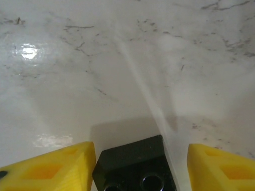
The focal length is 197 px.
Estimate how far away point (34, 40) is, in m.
0.091
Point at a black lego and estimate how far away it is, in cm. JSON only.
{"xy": [131, 162], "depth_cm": 8.0}
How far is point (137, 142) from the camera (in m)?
0.095
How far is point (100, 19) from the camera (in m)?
0.088
